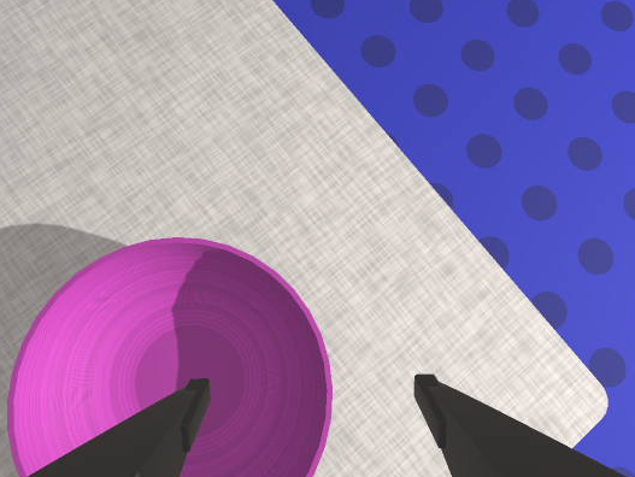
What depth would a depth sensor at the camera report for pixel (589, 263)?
About 11.3 inches.
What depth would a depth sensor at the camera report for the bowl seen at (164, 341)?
About 9.7 inches.
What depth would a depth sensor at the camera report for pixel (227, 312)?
About 9.9 inches.
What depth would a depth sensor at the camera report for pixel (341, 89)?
About 11.4 inches.
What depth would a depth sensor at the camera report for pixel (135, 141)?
About 10.6 inches.
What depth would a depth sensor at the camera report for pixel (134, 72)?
About 10.9 inches.
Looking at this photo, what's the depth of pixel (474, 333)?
About 10.7 inches.
